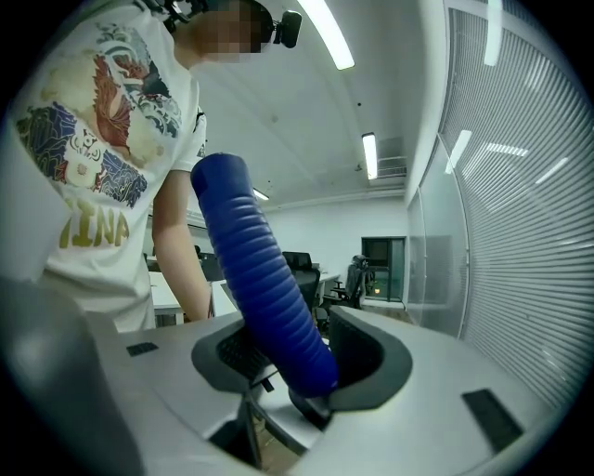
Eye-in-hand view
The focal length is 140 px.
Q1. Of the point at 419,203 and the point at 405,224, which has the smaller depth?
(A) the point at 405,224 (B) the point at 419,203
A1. B

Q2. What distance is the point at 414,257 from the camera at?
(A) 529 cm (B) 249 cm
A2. B

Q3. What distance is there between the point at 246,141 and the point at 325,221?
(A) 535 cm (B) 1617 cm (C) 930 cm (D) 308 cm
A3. D

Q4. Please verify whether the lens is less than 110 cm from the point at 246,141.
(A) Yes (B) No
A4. B

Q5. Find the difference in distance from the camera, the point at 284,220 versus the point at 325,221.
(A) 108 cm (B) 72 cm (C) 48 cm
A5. B

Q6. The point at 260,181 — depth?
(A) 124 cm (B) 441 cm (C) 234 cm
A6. B

